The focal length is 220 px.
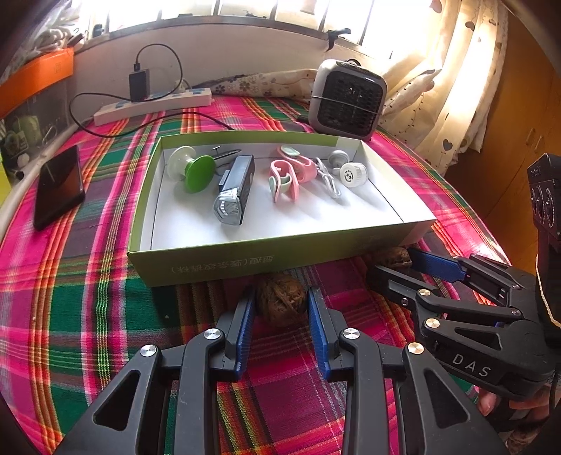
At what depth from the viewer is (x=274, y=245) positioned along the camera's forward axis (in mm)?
117

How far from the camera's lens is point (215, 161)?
0.177 metres

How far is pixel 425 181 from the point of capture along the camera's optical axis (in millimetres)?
308

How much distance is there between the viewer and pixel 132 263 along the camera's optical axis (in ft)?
0.307

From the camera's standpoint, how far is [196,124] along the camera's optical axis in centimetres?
28.0

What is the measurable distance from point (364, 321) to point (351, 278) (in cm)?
3.4

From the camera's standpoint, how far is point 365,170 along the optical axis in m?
0.212

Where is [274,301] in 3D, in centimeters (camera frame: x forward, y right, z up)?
(11.0, -0.3, -3.3)

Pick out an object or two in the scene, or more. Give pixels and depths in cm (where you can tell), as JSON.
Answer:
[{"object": "grey heater", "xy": [347, 98], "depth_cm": 27.5}, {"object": "green-and-white spool", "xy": [191, 170], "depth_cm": 15.6}, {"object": "green-sided box", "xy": [224, 260], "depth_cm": 11.5}, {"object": "black phone", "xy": [57, 183]}, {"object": "black bike light", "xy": [233, 190], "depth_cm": 14.5}]

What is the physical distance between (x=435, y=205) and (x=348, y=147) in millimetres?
158

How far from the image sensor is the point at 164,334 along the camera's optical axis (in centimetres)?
10.3

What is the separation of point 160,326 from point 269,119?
35.1 cm

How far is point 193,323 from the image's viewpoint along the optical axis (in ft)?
0.367

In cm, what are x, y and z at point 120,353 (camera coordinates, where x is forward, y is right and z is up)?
(8.7, -9.3, -6.7)

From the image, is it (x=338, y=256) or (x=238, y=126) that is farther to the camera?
(x=238, y=126)

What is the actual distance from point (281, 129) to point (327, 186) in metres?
0.165

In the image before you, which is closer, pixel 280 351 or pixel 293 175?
pixel 280 351

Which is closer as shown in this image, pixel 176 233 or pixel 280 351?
pixel 280 351
